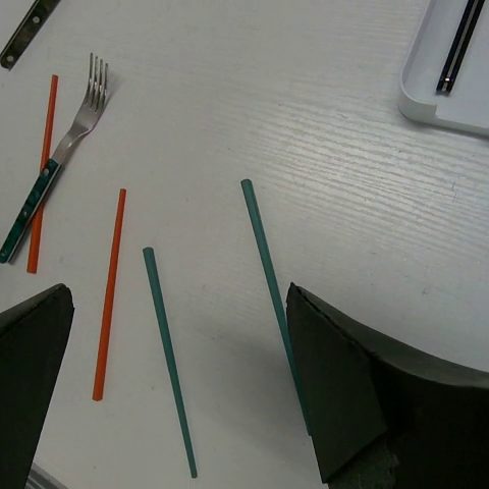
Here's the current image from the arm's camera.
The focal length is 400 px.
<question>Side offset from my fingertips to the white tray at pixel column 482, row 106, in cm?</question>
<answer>Roughly 17.6 centimetres to the right for the white tray at pixel column 482, row 106.</answer>
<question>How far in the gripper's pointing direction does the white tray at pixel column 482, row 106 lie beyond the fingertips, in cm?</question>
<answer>The white tray at pixel column 482, row 106 is 13.5 centimetres ahead.</answer>
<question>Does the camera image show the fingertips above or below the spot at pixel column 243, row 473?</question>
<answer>In the camera image, the fingertips are above the spot at pixel column 243, row 473.</answer>
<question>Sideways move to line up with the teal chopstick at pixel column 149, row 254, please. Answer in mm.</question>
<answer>33 millimetres to the left, approximately.</answer>
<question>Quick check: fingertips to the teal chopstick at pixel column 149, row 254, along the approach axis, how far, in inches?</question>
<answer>Around 4.9 inches to go.</answer>
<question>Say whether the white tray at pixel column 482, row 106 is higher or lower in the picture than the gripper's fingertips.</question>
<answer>In the picture, the white tray at pixel column 482, row 106 appears higher than the gripper's fingertips.</answer>
